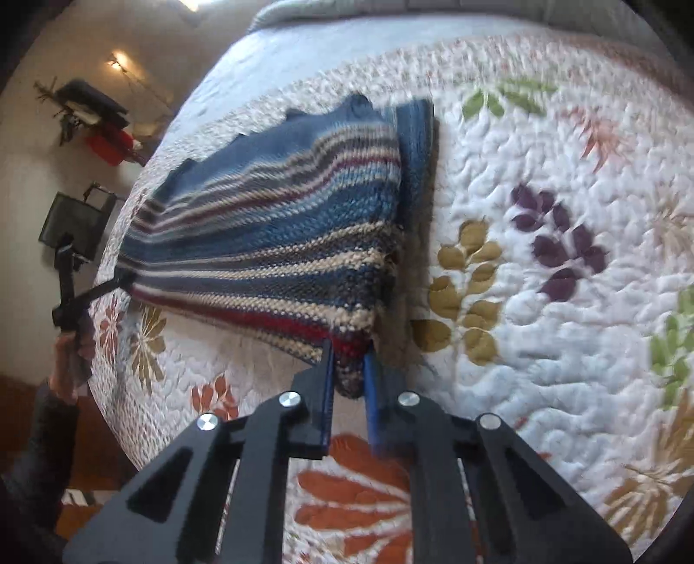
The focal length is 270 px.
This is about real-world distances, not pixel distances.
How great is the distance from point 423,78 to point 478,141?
149mm

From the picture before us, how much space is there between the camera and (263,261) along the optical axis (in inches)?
7.89

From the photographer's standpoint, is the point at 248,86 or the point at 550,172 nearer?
the point at 550,172

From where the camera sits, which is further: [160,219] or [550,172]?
[160,219]

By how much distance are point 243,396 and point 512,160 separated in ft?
0.990

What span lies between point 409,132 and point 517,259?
135 millimetres

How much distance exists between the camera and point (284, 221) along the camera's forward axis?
20.6 cm

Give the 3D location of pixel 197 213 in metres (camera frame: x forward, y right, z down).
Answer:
(0.279, -0.185, -0.088)

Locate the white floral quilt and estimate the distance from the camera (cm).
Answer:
(542, 304), 13.2 cm

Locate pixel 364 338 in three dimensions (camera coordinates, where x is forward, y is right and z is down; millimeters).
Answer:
(125, 7, 25)

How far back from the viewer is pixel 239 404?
0.683 feet

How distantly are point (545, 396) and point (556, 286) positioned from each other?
0.222ft

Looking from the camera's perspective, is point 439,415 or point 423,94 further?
point 423,94

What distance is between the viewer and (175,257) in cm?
28.0

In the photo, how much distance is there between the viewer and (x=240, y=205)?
9.54 inches

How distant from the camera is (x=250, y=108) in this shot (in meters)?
0.451

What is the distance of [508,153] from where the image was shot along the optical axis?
0.559 feet

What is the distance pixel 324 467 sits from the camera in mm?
159
